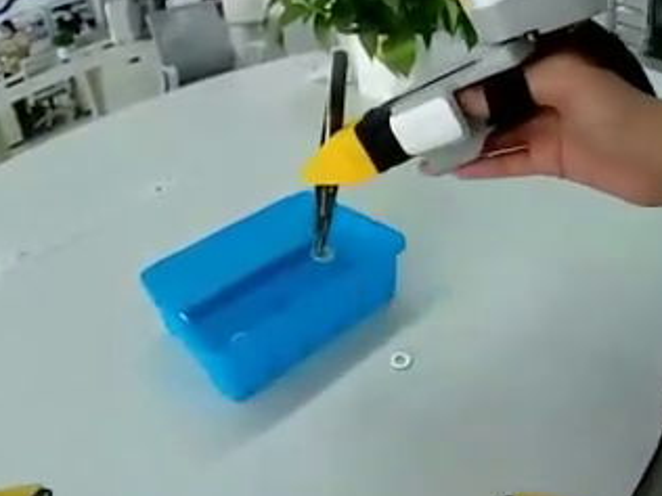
Input: I'd like to know the distance between the washer near <399, 363> and the potted plant near <390, 1>. In centimeters, please.
Output: Looks like 51.8 cm.
Input: Estimate the true distance between point <443, 139> and point <254, 28>. In centimeters, please.
Output: Roughly 279.8 cm.
Input: Estimate how far point <428, 15> lies from point <627, 65> in the physical scene. In centimeters, please.
Output: Estimated: 53.8 cm.
Input: Which is the more distant of the washer near <399, 363> and the potted plant near <390, 1>?
Output: That would be the potted plant.
Input: Measure the straight-line distance from point <179, 398> to point <147, 342>. In centimeters, please.
Output: Around 7.0 cm, point to point.
Input: camera to point <428, 15> distance pls
In centimeters, please.
Output: 63.4 cm.
Input: Identify whichever of point <179, 398> and point <147, 342> lies farther from the camera.
Output: Looks like point <147, 342>.
